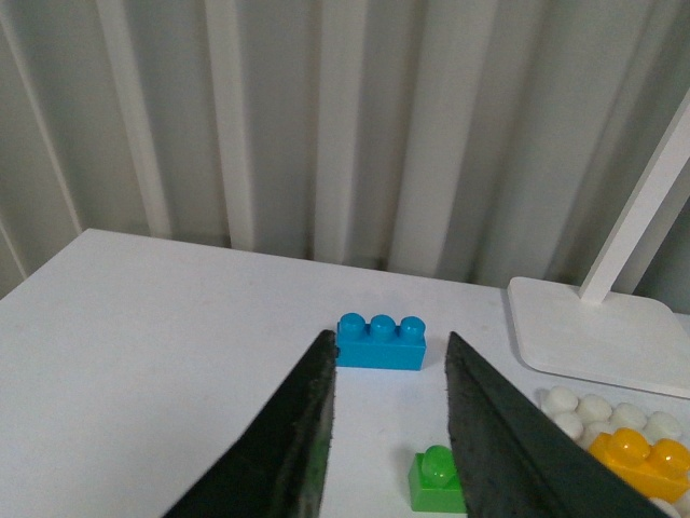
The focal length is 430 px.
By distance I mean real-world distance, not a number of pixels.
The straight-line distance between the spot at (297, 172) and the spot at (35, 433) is 18.0 inches.
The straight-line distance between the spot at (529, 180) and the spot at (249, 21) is 16.4 inches.
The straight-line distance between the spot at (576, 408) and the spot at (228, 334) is 15.5 inches.
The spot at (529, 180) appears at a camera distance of 23.1 inches.
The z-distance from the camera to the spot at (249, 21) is 20.5 inches.
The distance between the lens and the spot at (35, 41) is 22.9 inches.
